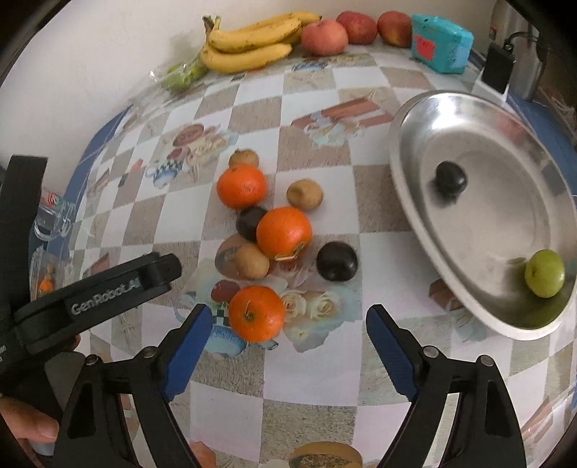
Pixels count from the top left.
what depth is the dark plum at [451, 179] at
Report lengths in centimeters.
It's about 13 cm away.
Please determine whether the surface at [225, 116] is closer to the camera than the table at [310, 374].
No
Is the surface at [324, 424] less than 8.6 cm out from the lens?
No
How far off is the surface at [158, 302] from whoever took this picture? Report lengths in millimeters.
It's roughly 179 mm from the lens.
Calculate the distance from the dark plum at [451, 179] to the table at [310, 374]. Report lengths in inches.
7 in
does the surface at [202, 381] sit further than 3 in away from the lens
Yes
